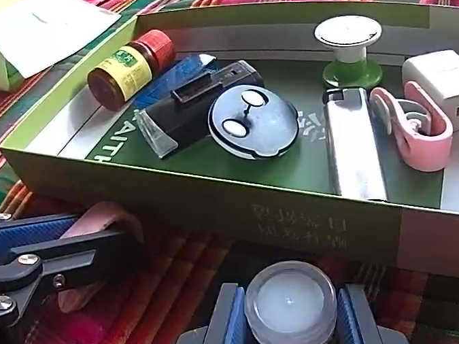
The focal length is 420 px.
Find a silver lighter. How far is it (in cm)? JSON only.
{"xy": [351, 141], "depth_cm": 17.8}
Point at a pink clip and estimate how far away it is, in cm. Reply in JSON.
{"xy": [423, 150], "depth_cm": 16.5}
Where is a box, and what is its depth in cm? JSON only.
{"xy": [457, 221], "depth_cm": 11.6}
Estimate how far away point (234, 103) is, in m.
0.19
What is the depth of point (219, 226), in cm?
16.4
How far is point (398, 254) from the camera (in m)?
0.14
